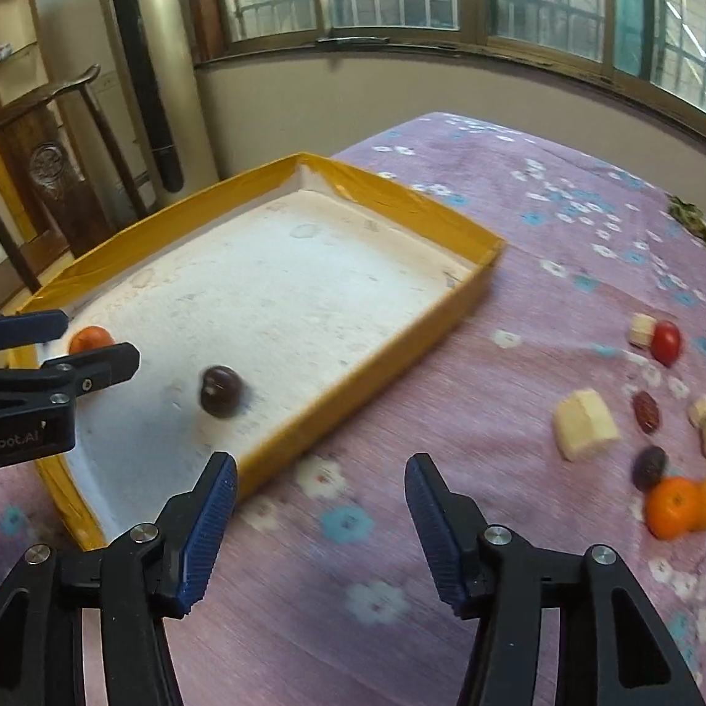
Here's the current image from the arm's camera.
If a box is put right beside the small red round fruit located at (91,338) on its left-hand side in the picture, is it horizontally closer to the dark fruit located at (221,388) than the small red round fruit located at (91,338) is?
no
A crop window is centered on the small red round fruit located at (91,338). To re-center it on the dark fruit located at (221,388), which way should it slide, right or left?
right
